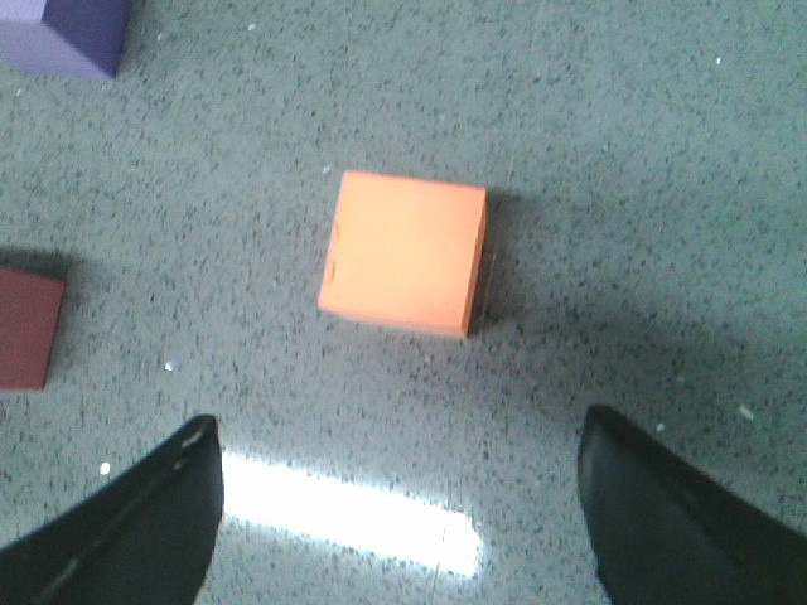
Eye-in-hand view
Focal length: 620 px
Input: In the wrist-mounted camera's frame, is an up or a down shift needed to point at the bright glare strip?
Output: Down.
Input: Relative to the gripper, how far over to the left or right is the orange block (centimetres)?
Output: 0.2 cm left.
Input: Tell me which way, left or right, the TCP should go for the bright glare strip.
Output: Left.
Input: gripper pushed 20 cm where it points... still short of the bright glare strip?
Output: No.
Input: Estimate how much forward motion is left before the fingertips draw level with the orange block. In centimetres, please.
Output: 14.3 cm.
